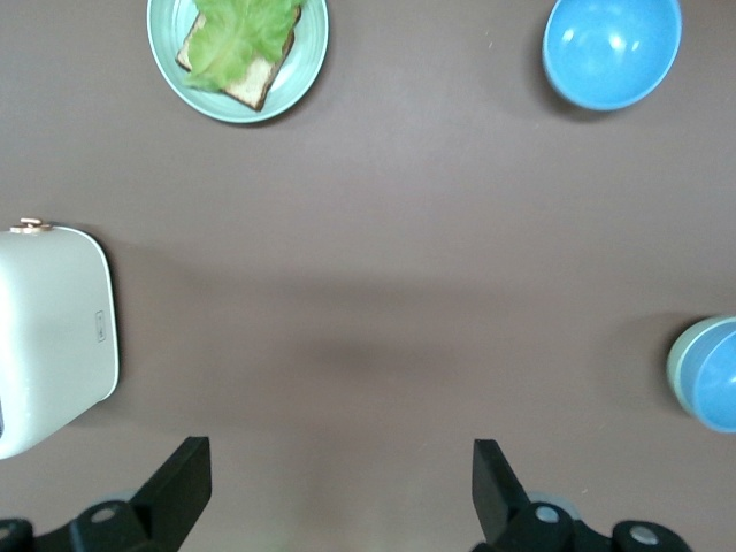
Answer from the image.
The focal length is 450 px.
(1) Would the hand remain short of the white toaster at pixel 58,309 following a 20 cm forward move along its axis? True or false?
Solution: true
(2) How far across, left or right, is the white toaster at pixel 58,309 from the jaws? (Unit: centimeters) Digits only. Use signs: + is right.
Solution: -32.1
